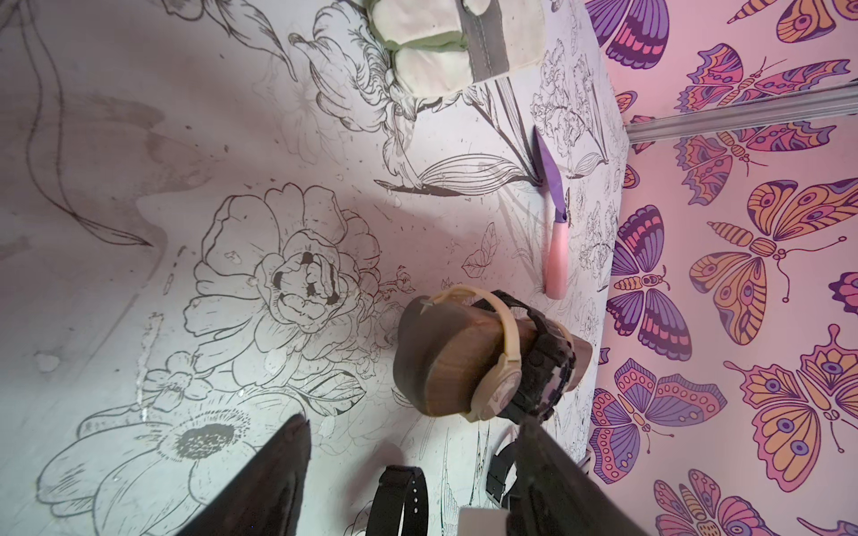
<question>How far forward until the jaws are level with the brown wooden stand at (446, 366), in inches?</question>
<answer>about 1.3in</answer>
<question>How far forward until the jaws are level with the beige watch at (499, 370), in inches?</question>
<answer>about 1.8in</answer>
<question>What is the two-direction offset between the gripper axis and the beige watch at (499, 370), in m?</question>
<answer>0.041m right, then 0.021m down</answer>
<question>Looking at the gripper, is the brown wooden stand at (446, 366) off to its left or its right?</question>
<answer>right</answer>
